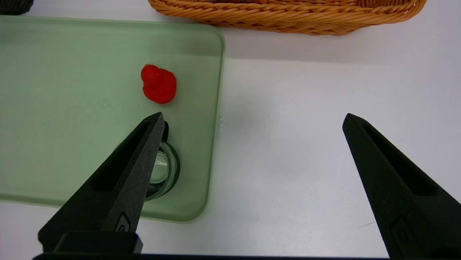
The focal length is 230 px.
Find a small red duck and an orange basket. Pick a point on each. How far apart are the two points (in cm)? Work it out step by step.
Small red duck: at (159, 78), depth ≈ 29.6 cm
Orange basket: at (316, 17), depth ≈ 24.1 cm
Offset in the image plane ≈ 18.7 cm
Depth offset = 29.6 − 24.1 = 5.5 cm
Straight-line distance = √(offset in the image plane² + depth offset²) = √(18.7² + 5.5²) = 19.5 cm
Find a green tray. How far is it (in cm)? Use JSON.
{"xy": [74, 102], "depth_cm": 33.7}
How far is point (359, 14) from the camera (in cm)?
23.6
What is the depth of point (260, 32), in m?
0.335
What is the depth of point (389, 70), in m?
0.314
